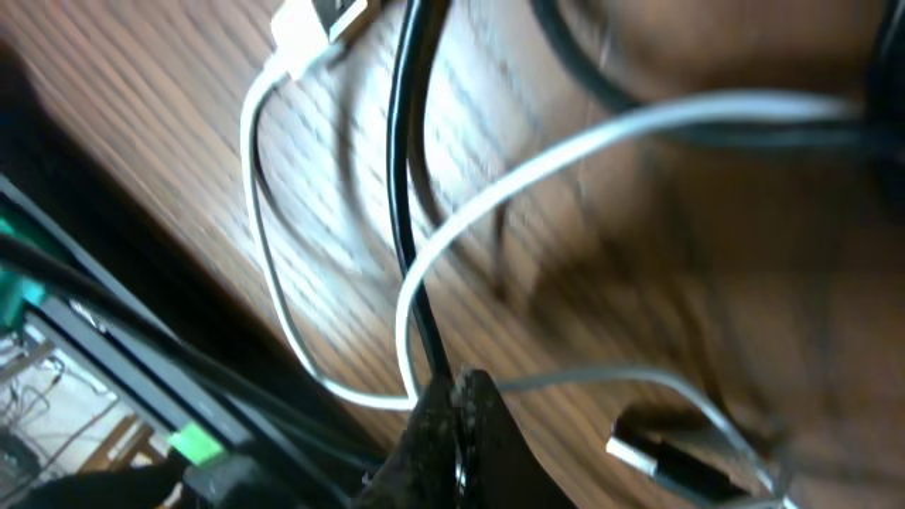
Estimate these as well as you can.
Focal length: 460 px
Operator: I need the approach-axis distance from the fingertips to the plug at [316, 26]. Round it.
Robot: 4 centimeters
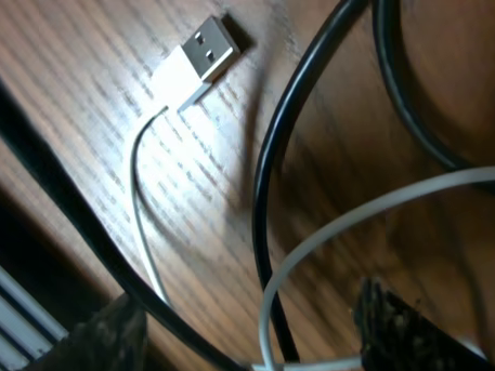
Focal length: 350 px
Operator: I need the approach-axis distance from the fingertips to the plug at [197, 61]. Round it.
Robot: 4 centimeters
